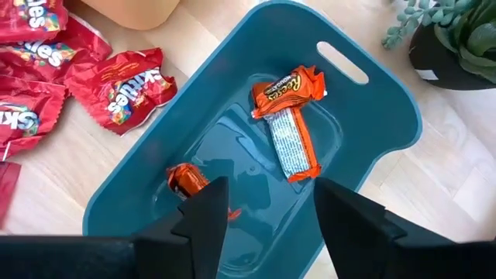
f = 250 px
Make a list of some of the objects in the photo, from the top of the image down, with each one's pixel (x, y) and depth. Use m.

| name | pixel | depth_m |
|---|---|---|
| potted succulent plant | [452, 46] | 0.205 |
| red Skittles packet | [76, 49] | 0.208 |
| orange candy packet | [302, 85] | 0.208 |
| red Skittles packet | [121, 91] | 0.204 |
| red Skittles packet | [29, 110] | 0.197 |
| teal plastic bin | [210, 125] | 0.226 |
| orange candy packet | [294, 147] | 0.218 |
| orange candy packet | [185, 180] | 0.198 |

